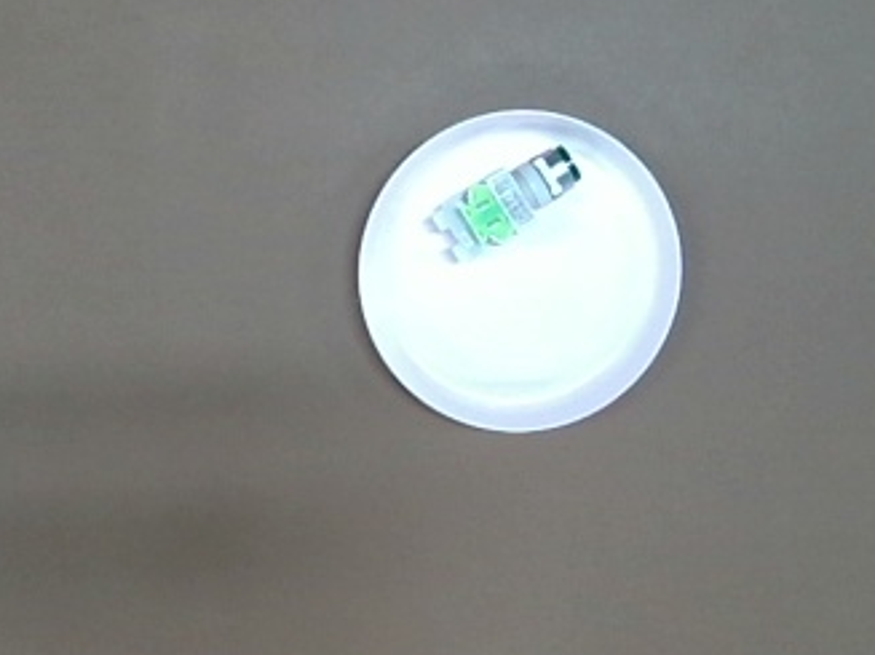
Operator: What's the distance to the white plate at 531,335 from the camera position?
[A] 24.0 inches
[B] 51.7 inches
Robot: A
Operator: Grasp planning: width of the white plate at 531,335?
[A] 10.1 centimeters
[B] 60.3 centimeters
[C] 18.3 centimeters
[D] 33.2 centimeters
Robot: C
